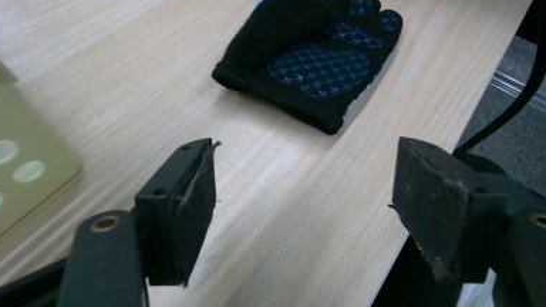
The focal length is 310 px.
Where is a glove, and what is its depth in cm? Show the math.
Position in the image: (312, 46)
Edge pixels: (254, 11), (369, 83)
Size in pixels = √((369 - 254)² + (83 - 11)²) = 136 px
Real size ≈ 7.4 cm
Depth = focal length × real size / size in pixels = 310 × 7.4 / 136 = 16.9 cm
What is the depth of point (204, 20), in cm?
19.0
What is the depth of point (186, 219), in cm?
7.2
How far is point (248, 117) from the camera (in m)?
0.16
